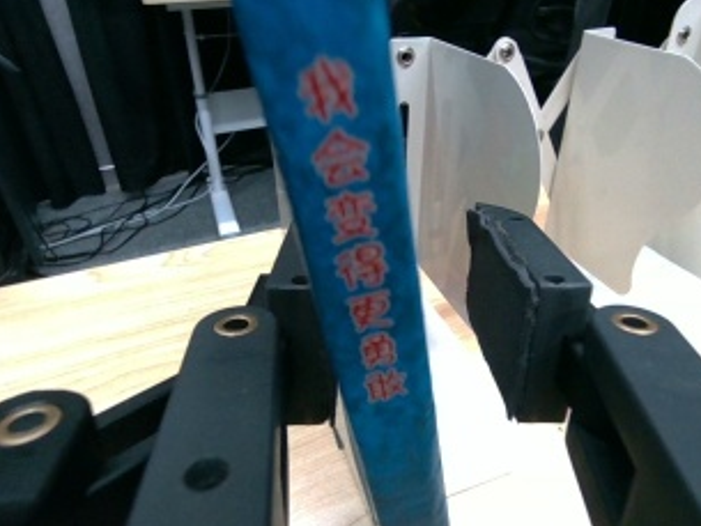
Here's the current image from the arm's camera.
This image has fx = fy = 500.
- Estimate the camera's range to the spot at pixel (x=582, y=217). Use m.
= 0.298
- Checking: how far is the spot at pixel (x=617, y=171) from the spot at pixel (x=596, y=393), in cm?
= 23.2
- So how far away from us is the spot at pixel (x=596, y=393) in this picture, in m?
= 0.074
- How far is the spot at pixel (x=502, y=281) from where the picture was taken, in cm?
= 9.1
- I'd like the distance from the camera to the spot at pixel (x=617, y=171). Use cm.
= 26.6
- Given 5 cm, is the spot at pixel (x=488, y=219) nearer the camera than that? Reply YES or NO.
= NO
